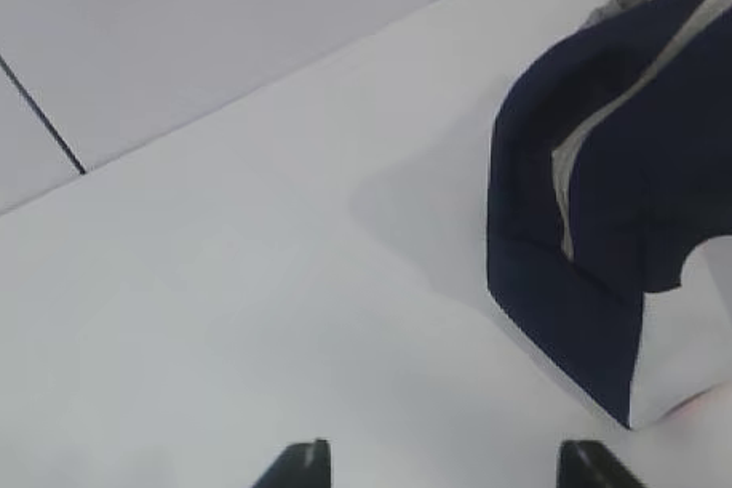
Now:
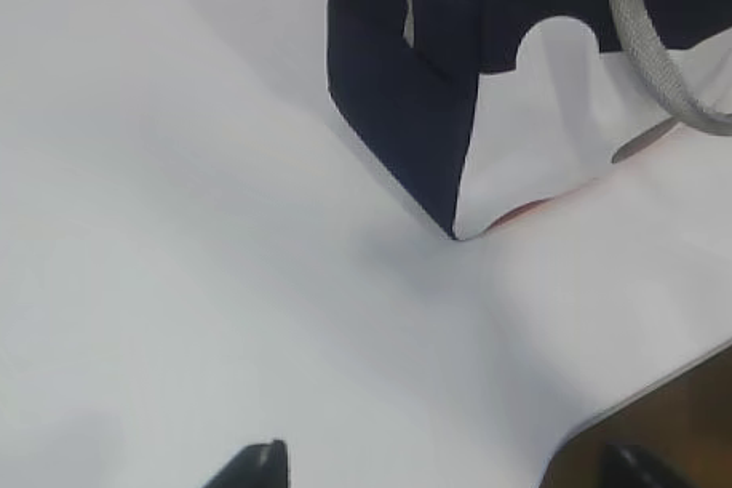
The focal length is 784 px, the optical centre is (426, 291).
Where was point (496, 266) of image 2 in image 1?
[674, 453]
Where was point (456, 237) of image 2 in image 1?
[630, 427]
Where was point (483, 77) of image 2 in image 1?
[648, 295]
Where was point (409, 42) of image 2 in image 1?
[568, 257]
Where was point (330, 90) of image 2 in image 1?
[489, 290]
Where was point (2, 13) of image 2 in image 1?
[189, 239]
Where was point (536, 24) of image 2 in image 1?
[698, 245]
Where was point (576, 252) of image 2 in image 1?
out of view
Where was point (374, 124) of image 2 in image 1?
[536, 321]
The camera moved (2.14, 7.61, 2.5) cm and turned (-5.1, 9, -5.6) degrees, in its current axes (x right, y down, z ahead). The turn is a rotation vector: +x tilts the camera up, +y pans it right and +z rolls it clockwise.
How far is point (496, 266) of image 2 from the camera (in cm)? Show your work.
Match in image 1: (674, 453)
Lens distortion: small
Without the rotation = (674, 453) rotated by (5.1, -9, 5.6) degrees = (529, 393)
Disparity in y = 393 - 266 = 127 px
Pixels from centre = 393 - 291 = 102 px
Depth = (focal length × move down - pixels from centre × move ahead) / disparity = (784 × 7.61 - 102 × 2.5) / 127 = (5966.24 - 255) / 127 = 5711.24 / 127 = 45.0 cm
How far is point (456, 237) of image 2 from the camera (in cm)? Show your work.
Match in image 1: (630, 427)
Lens distortion: small
Without the rotation = (630, 427) rotated by (5.1, -9, 5.6) degrees = (491, 366)
Disparity in y = 366 - 237 = 129 px
Pixels from centre = 366 - 291 = 75 px
Depth = (focal length × move down - pixels from centre × move ahead) / disparity = (784 × 7.61 - 75 × 2.5) / 129 = (5966.24 - 187.5) / 129 = 5778.74 / 129 = 44.8 cm
